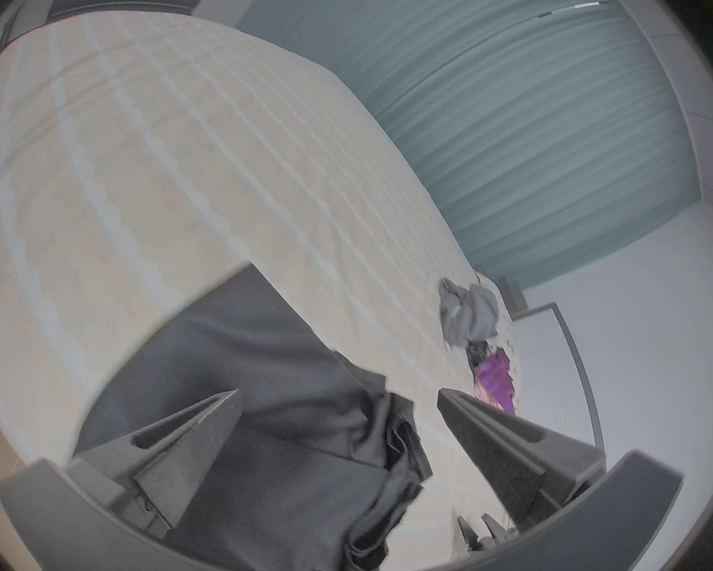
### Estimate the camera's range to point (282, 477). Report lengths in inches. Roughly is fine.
5 inches, roughly.

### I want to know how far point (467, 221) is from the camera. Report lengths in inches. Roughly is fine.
Roughly 57 inches from the viewpoint.

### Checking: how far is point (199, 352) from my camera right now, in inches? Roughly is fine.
4 inches, roughly.

